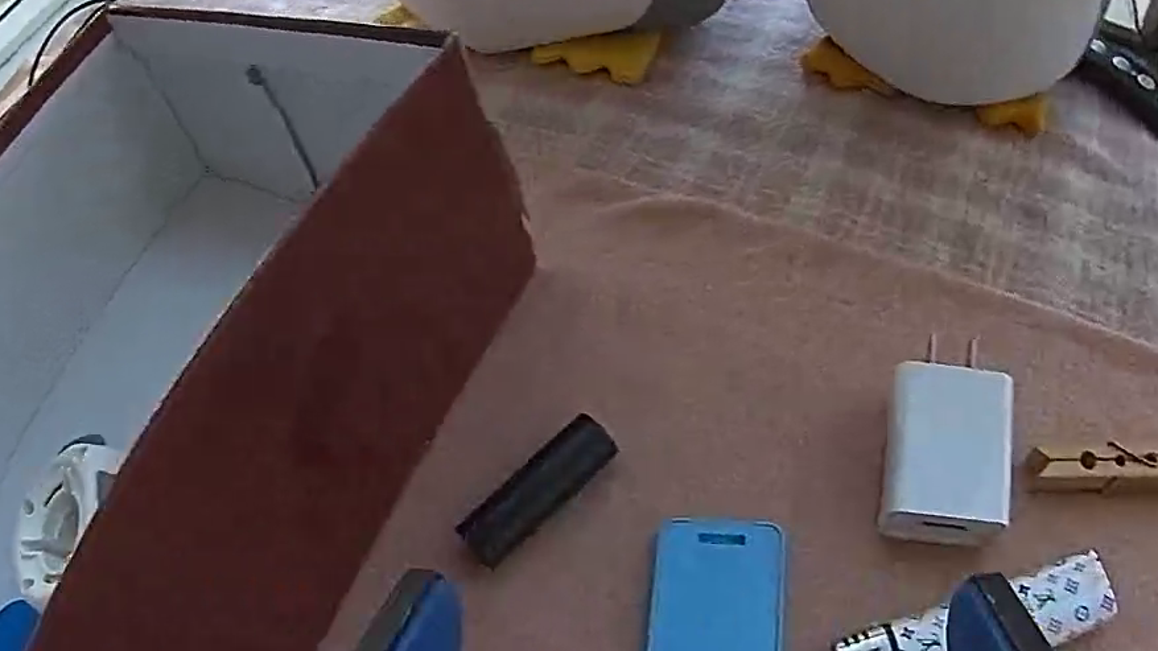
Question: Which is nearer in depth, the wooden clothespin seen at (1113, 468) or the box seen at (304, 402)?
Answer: The box

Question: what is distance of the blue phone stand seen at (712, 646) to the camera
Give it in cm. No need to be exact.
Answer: 21 centimeters

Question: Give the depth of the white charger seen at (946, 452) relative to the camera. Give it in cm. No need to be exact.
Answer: 22 centimeters

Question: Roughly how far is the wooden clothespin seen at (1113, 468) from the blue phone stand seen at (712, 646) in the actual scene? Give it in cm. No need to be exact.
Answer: 13 centimeters

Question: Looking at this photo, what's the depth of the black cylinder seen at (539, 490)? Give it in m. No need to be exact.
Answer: 0.23 meters

